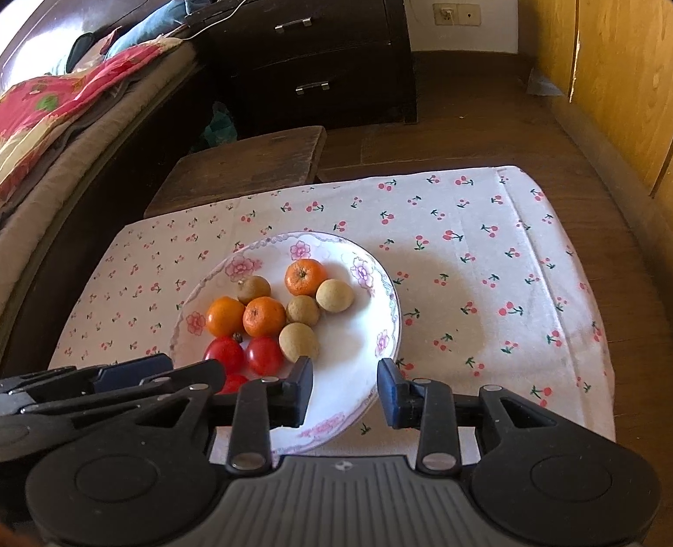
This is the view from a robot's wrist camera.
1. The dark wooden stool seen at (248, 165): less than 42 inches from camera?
Yep
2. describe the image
A black gripper is in front of a floral-rimmed plate of orange, red and tan round produce on a cloth-covered table, with a bed, dark drawers and a wooden floor around it.
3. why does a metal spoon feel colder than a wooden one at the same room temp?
Metal conducts heat away from your hand faster than wood does.
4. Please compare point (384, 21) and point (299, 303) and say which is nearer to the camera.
Point (299, 303)
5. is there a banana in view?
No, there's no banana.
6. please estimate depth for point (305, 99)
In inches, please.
33.0 inches
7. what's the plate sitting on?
A cloth with a cherry print
